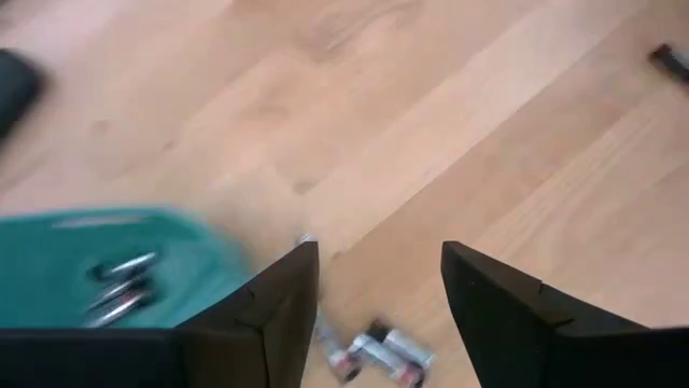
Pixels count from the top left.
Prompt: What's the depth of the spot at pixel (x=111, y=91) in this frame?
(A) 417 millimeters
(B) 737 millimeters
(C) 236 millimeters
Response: C

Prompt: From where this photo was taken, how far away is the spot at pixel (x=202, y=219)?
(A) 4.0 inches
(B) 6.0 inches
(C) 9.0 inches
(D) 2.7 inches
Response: C

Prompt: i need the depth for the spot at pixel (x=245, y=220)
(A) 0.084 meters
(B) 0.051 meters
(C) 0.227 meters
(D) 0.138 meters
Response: C

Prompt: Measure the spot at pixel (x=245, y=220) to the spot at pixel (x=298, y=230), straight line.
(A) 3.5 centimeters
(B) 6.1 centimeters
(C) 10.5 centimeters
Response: A

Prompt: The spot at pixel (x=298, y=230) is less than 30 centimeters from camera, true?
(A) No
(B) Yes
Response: B

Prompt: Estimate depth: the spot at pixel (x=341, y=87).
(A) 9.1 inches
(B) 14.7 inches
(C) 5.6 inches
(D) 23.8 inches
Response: A

